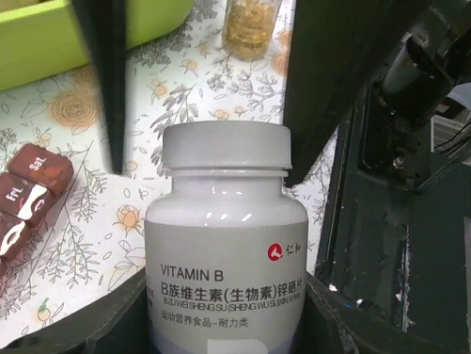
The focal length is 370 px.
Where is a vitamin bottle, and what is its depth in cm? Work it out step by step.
Location: (249, 24)
Endpoints: (223, 23), (272, 31)
Size in the image = sqrt((272 - 223)^2 + (31 - 23)^2) = 50 px
Physical size ≈ 4.9 cm
Distance from the camera = focal length * physical size / size in the image = 370 * 4.9 / 50 = 36.3 cm
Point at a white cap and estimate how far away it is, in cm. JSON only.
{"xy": [207, 143], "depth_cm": 9.5}
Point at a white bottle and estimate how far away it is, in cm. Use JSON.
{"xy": [226, 237], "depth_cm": 9.2}
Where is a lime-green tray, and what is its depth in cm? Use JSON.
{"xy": [3, 51], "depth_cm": 27.0}
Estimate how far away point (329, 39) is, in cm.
9.8
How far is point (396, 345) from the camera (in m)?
0.072
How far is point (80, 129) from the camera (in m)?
0.313
